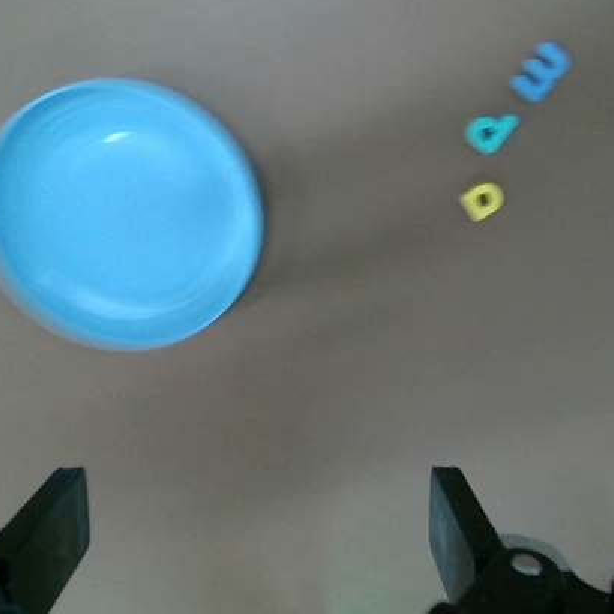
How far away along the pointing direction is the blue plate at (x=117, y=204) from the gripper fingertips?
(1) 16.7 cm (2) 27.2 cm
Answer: (2)
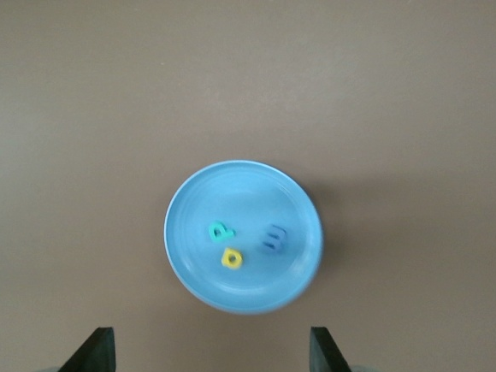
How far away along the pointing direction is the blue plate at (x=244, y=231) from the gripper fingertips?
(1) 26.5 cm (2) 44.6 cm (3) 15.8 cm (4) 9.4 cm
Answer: (1)
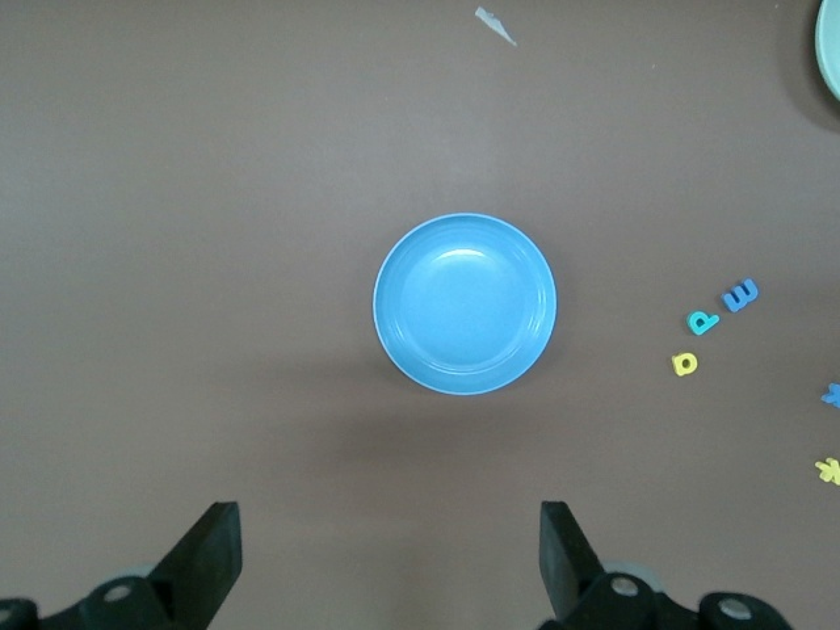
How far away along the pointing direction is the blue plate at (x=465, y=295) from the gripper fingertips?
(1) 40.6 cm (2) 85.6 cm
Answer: (1)
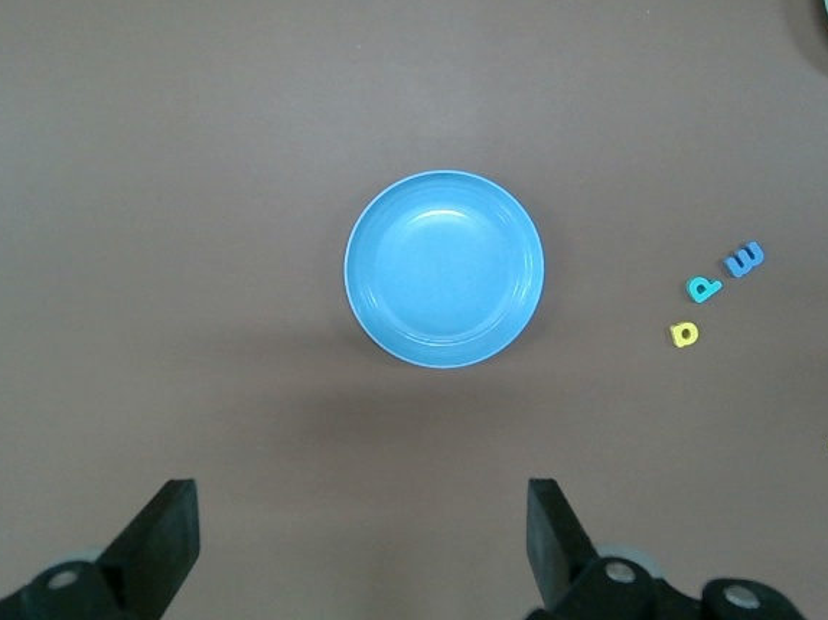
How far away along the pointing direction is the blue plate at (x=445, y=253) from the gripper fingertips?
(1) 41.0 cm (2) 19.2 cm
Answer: (1)
